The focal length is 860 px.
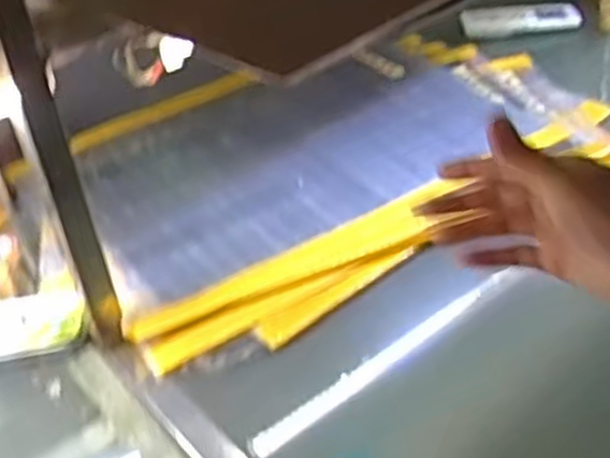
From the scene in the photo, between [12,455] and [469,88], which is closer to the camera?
[12,455]

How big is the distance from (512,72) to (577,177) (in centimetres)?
66.3

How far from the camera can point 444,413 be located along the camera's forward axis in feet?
2.925

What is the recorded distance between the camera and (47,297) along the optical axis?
0.794m

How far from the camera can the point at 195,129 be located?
108.2 cm

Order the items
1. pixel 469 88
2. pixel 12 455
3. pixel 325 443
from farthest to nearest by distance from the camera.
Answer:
pixel 469 88
pixel 325 443
pixel 12 455

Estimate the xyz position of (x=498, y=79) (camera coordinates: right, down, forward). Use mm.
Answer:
(245, -190, 1096)

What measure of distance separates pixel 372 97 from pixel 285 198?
0.232 m

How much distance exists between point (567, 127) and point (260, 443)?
0.515 meters

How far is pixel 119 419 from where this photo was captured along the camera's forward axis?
2.391 ft

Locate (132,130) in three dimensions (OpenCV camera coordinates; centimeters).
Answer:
(-22.0, -12.5, 108.8)

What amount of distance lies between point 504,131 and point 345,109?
623 mm

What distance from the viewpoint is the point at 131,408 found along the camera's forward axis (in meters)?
0.739

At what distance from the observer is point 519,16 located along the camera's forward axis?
3.937 feet

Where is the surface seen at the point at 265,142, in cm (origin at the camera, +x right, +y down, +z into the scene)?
(-4.8, -10.5, 104.6)

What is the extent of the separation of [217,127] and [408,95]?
0.807 feet

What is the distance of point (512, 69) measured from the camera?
1104 millimetres

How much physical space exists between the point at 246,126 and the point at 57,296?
14.85 inches

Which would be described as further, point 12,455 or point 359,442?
point 359,442

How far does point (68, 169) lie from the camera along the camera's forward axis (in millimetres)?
676

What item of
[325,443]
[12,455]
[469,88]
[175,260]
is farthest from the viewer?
[469,88]

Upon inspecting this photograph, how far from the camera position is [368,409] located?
0.937 m

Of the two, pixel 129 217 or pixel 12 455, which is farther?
pixel 129 217
